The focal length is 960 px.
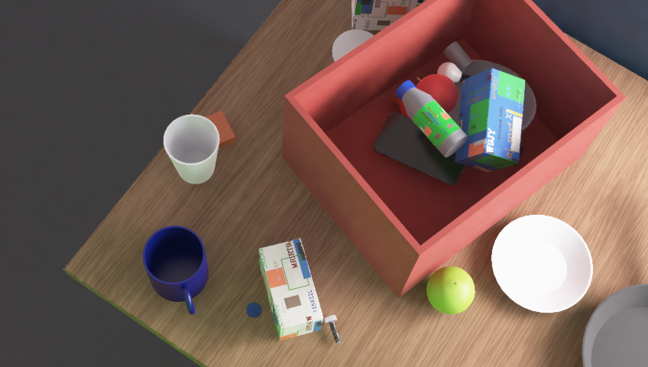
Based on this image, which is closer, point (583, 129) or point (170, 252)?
point (583, 129)

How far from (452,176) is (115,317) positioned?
3.309 feet

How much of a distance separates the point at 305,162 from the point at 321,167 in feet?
0.199

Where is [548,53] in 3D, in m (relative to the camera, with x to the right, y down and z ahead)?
(0.348, -0.201, 1.483)

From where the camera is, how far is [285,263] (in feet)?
4.668

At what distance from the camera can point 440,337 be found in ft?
4.833

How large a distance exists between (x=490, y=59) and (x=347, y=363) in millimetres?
577

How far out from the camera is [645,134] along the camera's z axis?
1.627m

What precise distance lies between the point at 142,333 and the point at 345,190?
3.153 ft

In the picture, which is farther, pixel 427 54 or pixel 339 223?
pixel 427 54

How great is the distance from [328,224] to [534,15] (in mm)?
455

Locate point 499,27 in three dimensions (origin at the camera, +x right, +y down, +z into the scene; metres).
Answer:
(0.285, -0.254, 1.554)

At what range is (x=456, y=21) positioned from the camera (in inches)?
62.15

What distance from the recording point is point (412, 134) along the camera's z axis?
154.7cm

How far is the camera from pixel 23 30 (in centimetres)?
245.6

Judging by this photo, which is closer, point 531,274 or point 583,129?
point 583,129

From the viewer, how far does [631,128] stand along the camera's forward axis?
64.15 inches

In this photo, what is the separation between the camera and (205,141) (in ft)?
5.006

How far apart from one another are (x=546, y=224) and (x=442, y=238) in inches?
11.87

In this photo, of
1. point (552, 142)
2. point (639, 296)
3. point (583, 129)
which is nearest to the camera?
point (583, 129)

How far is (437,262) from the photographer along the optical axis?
146.4cm

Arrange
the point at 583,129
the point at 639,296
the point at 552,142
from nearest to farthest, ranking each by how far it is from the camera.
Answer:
the point at 583,129 < the point at 639,296 < the point at 552,142

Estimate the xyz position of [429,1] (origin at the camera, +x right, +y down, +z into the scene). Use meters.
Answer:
(0.159, -0.273, 1.441)
